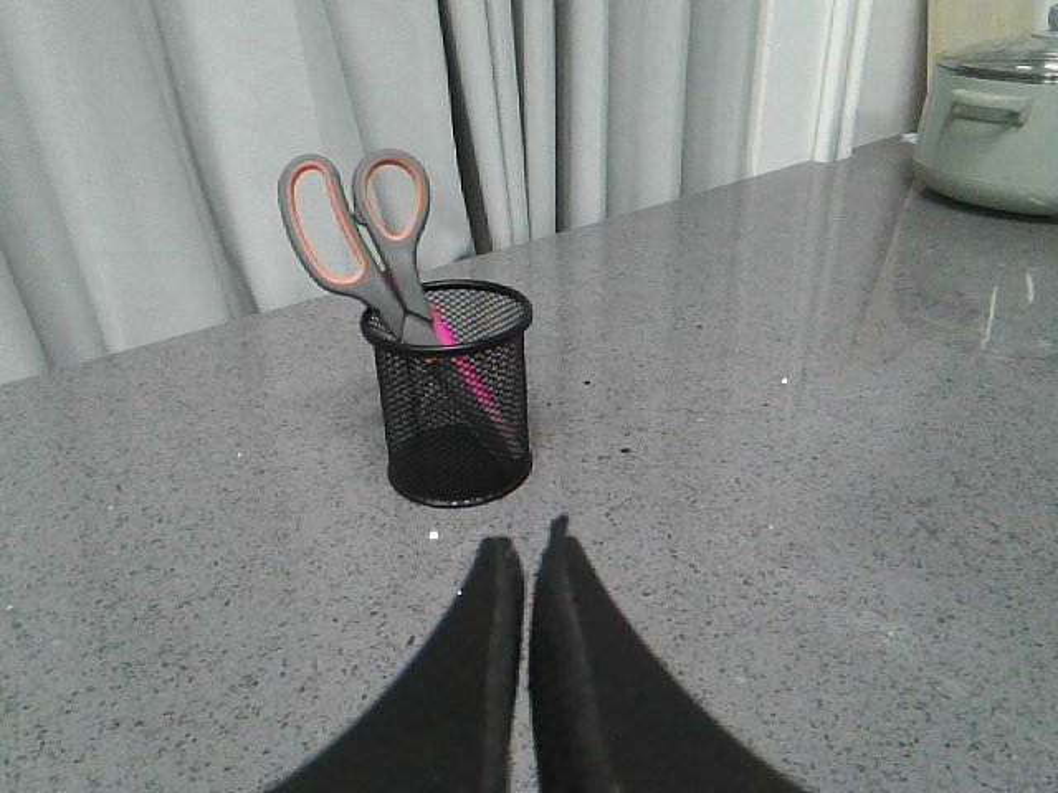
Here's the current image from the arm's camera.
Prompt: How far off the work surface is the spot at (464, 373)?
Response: 7.8 cm

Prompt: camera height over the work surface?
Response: 26.2 cm

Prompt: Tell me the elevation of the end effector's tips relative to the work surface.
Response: 17.9 cm

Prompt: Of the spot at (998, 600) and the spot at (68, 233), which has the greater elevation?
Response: the spot at (68, 233)

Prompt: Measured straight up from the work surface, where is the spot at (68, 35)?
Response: 21.9 cm

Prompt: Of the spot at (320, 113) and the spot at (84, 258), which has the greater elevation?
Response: the spot at (320, 113)

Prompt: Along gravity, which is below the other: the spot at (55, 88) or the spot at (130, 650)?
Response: the spot at (130, 650)

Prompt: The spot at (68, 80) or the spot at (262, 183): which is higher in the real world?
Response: the spot at (68, 80)

